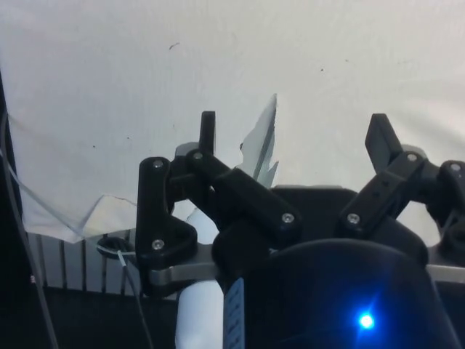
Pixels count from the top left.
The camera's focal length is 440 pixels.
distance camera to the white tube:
0.621 m
